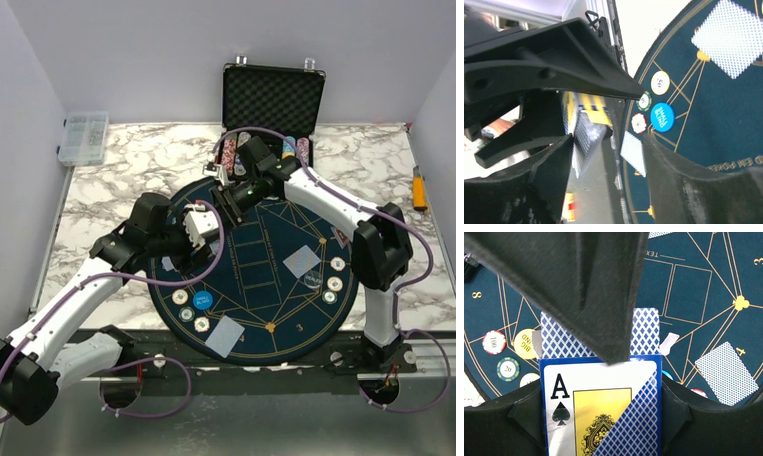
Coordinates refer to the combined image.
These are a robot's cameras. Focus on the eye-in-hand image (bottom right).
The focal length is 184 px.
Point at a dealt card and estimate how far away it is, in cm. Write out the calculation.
Position in the image: (727, 373)
Edge pixels: (710, 351), (742, 399)
Size in the image = sqrt((742 - 710)^2 + (399 - 351)^2) = 58 px
Real size: about 8.9 cm
Depth = focal length * real size / size in the image = 184 * 8.9 / 58 = 28.2 cm
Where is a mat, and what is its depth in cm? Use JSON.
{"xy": [688, 260], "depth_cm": 29.7}
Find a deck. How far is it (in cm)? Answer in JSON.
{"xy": [599, 390], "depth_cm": 9.6}
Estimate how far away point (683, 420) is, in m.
0.070
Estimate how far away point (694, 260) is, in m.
0.296
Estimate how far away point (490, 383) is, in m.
0.309
